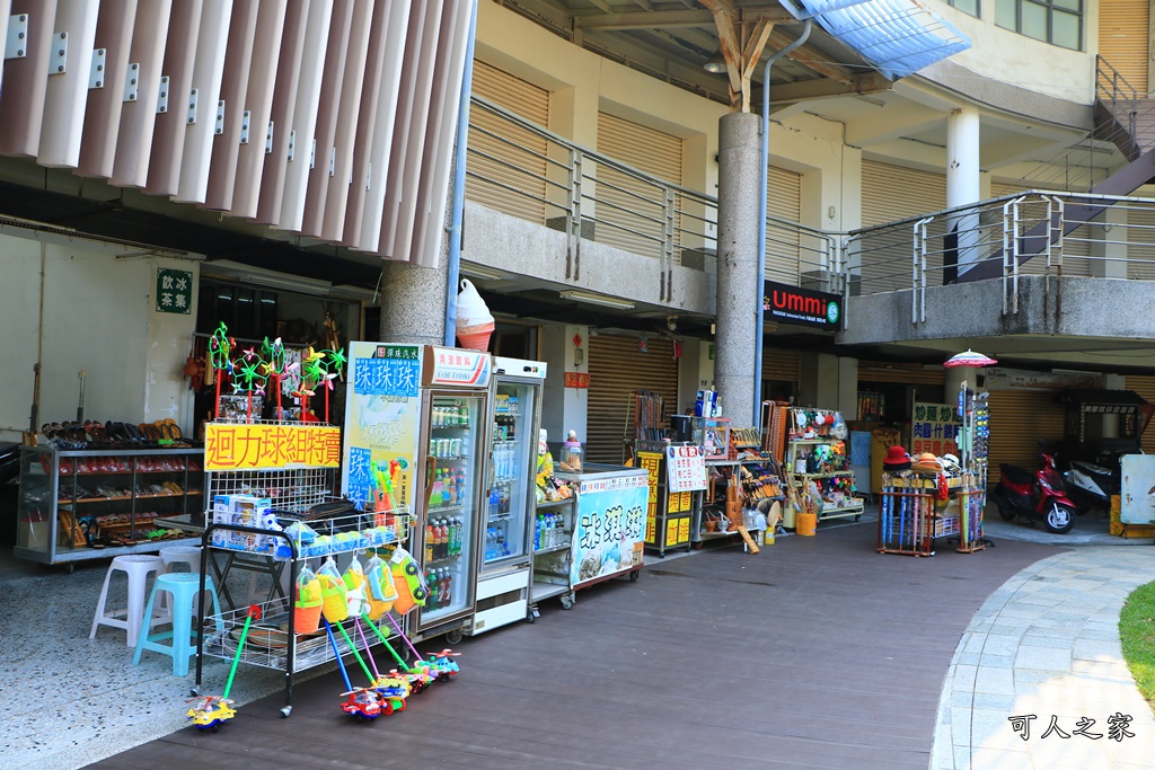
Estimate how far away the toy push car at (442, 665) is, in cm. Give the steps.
Edges: (429, 665), (459, 665)
Physical size ≈ 18.2 cm
Size in pixels = 459 − 429 = 30 px
Focal length ≈ 860 px
Distance = focal length × physical size / size in pixels = 860 × 18.2 / 30 = 521.7 cm
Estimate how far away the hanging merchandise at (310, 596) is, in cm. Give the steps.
Edges: (305, 565), (301, 635)
Physical size ≈ 38.6 cm
Size in pixels = √((305 − 301)² + (635 − 565)²) = 70 px
Distance = focal length × physical size / size in pixels = 860 × 38.6 / 70 = 474.2 cm
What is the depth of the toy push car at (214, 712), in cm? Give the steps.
Edges: (186, 713), (235, 713)
Physical size ≈ 25.3 cm
Size in pixels = 235 − 186 = 49 px
Distance = focal length × physical size / size in pixels = 860 × 25.3 / 49 = 444.0 cm
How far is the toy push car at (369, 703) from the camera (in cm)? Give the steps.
Edges: (341, 702), (392, 711)
Physical size ≈ 27.6 cm
Size in pixels = √((392 − 341)² + (711 − 702)²) = 52 px
Distance = focal length × physical size / size in pixels = 860 × 27.6 / 52 = 456.5 cm
